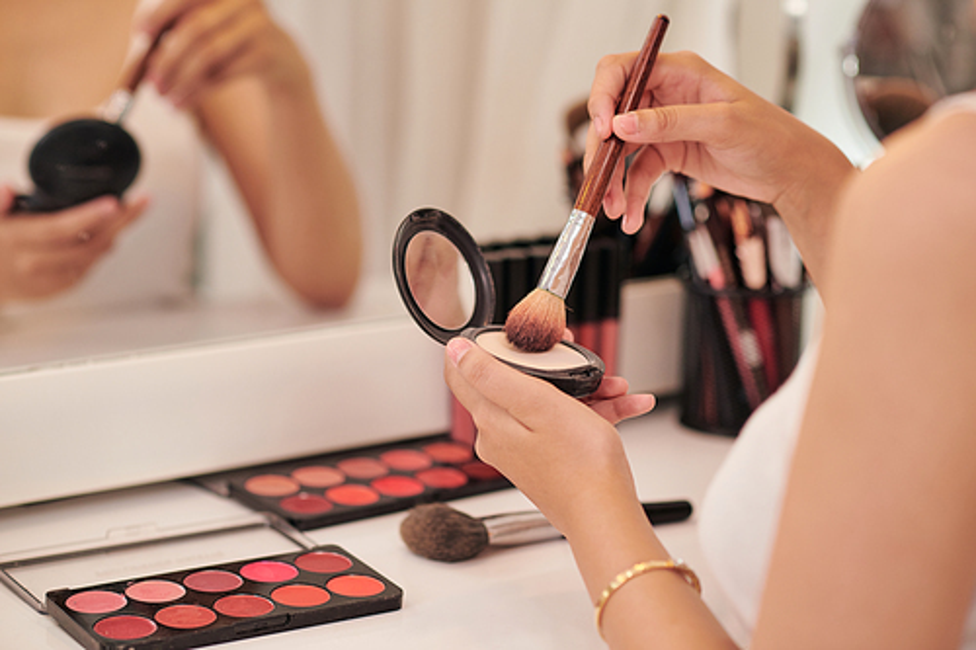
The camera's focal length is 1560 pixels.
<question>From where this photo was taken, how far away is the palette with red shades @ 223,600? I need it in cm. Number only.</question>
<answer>74.0</answer>
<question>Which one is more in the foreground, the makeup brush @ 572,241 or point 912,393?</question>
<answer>point 912,393</answer>
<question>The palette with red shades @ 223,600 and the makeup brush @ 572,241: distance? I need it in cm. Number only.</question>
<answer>23.7</answer>
